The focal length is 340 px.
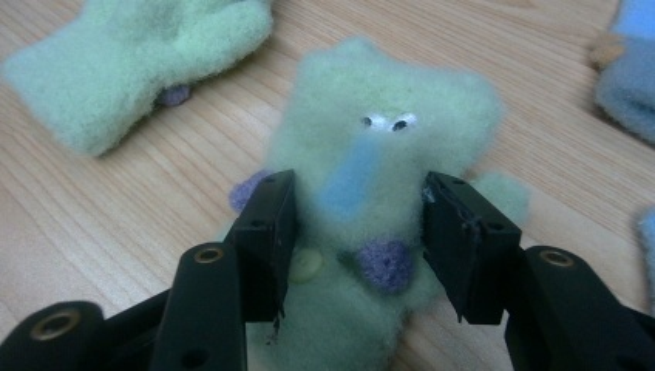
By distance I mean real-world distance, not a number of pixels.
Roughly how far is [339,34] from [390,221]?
0.349 ft

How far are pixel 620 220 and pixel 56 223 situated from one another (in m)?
0.195

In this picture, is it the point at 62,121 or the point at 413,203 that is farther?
the point at 62,121

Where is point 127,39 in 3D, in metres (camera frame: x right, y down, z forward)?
(-0.073, -0.053, 0.121)

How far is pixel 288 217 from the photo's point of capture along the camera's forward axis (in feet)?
0.269

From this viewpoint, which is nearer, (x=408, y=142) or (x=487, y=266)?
(x=487, y=266)

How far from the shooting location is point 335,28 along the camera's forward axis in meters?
0.157

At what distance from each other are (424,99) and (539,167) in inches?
2.45

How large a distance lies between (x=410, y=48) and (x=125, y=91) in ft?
0.384

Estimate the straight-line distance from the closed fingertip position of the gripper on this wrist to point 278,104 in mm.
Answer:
55

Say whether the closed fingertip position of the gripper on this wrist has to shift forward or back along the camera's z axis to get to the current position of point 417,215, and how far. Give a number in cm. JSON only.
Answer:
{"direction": "back", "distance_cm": 2.4}

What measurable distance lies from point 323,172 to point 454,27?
0.115 meters

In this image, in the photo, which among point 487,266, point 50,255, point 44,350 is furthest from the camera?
point 50,255

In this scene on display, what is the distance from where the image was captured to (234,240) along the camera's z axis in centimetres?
6.8

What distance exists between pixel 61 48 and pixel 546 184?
0.187m

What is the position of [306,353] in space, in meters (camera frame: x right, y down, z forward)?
(-0.005, 0.039, 0.077)

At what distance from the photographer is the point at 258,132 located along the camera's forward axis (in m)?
0.131

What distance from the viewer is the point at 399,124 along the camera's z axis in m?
0.095

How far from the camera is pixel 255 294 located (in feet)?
0.229

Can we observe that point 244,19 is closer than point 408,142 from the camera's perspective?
No

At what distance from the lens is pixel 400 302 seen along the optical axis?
8.7cm

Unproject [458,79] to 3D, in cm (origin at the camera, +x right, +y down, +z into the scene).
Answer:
(3.9, -3.1, 9.9)

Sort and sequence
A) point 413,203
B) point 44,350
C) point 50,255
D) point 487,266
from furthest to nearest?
point 50,255, point 413,203, point 487,266, point 44,350

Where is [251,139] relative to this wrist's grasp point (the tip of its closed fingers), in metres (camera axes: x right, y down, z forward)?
(-0.038, -0.024, 0.017)

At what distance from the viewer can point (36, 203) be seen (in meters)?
0.118

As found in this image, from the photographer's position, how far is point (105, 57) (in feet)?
0.393

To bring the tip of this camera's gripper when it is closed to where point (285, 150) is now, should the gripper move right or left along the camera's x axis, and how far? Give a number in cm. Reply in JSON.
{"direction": "left", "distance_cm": 2.1}
